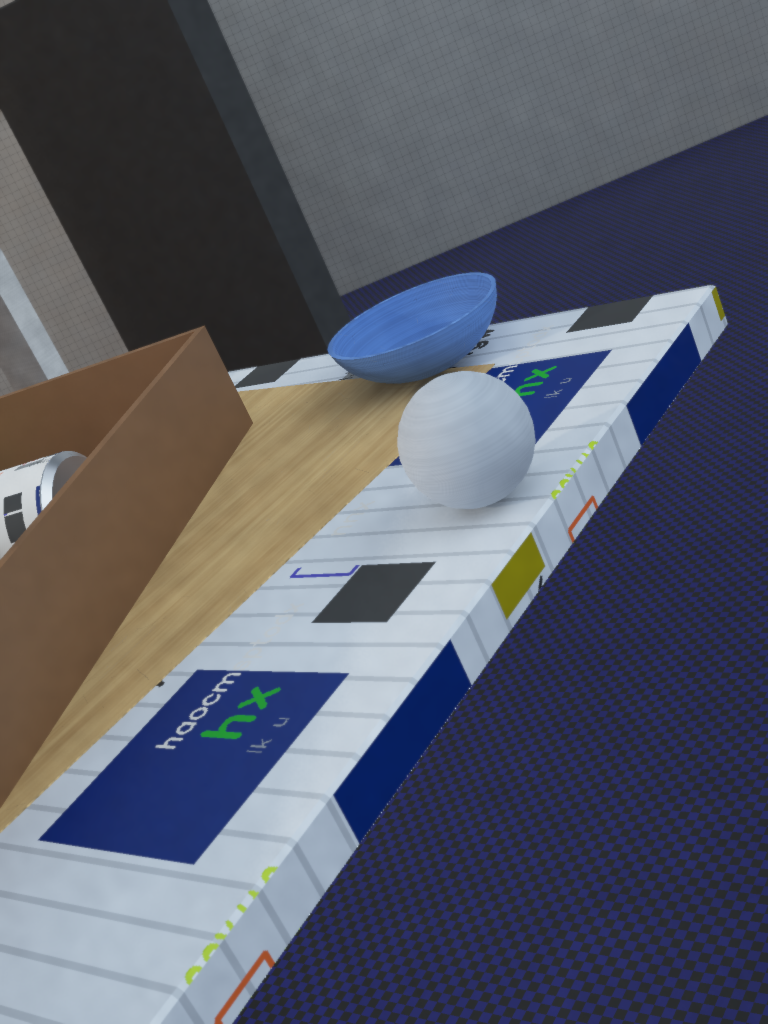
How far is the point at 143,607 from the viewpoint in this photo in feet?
2.327

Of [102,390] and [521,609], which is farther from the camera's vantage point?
[102,390]

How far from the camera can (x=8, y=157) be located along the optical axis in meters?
3.391

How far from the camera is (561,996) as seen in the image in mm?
1191

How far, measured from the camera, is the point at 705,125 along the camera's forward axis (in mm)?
3431

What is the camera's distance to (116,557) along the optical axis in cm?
71.3

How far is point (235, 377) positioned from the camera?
1.019 metres

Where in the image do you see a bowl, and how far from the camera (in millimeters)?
[416,323], 898 millimeters

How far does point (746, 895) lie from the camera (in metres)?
1.206

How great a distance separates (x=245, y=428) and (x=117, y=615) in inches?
8.85

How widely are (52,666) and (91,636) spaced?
3.8 centimetres

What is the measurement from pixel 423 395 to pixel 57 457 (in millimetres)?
234

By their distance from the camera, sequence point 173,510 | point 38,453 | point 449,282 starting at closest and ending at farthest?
point 173,510 → point 449,282 → point 38,453

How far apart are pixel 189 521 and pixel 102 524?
3.53 inches

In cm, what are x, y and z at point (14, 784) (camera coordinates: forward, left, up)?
(59.5, 16.6, -12.2)

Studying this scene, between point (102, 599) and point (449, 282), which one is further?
point (449, 282)

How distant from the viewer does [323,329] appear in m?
2.851

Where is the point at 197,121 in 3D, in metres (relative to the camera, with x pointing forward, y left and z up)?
(2.684, 0.378, 0.791)
